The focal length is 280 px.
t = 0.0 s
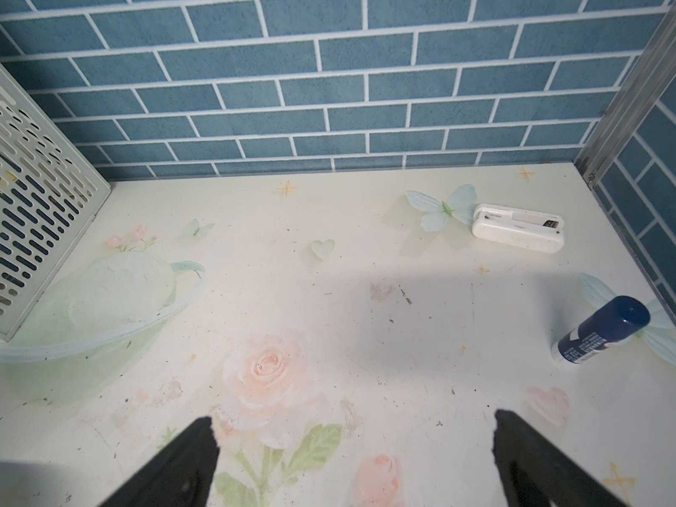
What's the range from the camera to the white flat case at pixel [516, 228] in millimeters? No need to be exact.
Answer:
354 millimeters.
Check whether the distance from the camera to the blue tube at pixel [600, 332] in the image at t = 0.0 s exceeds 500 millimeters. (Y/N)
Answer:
N.
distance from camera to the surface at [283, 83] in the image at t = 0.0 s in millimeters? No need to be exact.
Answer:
424 millimeters.
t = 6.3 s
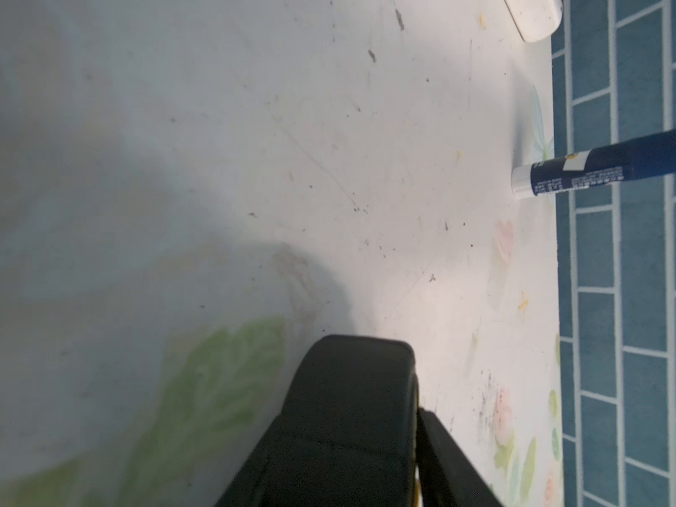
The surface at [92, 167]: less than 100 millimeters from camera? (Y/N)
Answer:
Y.
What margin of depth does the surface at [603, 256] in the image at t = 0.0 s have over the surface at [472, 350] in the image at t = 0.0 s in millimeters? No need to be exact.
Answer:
50 millimeters.
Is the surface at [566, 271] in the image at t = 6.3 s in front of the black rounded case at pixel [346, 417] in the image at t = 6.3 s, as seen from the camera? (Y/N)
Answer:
N.
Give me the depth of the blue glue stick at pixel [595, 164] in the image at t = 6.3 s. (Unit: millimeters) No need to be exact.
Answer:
198 millimeters.
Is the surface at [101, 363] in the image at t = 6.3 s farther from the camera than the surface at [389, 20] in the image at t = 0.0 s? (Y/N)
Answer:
N.
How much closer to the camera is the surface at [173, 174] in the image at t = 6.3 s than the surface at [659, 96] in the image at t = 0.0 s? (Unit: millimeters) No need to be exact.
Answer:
291 millimeters.
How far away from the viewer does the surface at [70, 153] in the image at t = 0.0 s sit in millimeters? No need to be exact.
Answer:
448 millimeters.
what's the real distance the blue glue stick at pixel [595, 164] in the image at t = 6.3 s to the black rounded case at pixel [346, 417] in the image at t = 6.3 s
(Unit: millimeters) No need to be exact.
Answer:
241 millimeters.
